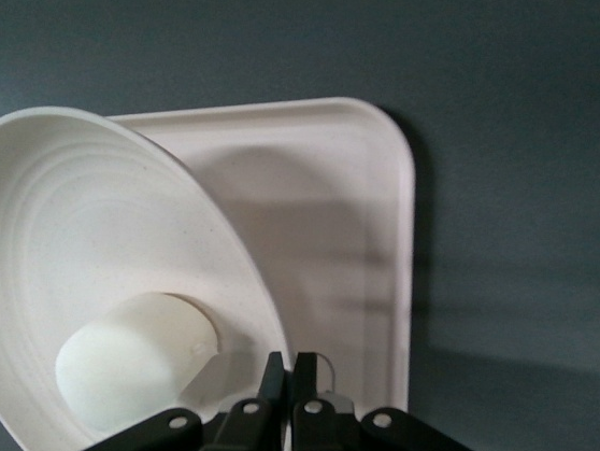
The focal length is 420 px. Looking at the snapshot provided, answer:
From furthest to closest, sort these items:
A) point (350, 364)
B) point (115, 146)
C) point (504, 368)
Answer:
point (350, 364), point (504, 368), point (115, 146)

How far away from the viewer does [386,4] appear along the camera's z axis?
183 mm

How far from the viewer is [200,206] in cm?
16.5

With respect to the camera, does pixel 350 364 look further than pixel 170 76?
No

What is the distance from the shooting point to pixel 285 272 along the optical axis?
215mm

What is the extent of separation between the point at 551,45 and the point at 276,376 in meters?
0.16

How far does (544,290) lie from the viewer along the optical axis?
168 mm

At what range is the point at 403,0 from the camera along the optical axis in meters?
0.18

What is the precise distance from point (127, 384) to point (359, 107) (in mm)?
149

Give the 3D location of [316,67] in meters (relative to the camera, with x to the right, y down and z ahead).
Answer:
(0.008, -0.075, 0.199)

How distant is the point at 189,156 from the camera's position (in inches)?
9.11

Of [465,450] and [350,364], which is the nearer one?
[465,450]

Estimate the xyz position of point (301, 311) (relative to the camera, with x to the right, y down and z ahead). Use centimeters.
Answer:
(0.1, 4.4, 21.3)

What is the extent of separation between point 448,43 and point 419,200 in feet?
0.22

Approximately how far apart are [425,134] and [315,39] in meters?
0.07

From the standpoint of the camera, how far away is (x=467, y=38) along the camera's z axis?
0.17 m

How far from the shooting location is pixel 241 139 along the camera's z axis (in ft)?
0.71

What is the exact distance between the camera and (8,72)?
0.29 metres

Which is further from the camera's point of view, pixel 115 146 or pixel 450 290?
pixel 450 290

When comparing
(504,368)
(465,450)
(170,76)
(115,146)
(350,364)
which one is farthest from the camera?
(170,76)

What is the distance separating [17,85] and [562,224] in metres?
0.34

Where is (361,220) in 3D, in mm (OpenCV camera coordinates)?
(29, -2, 194)

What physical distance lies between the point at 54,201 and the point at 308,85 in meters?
0.12
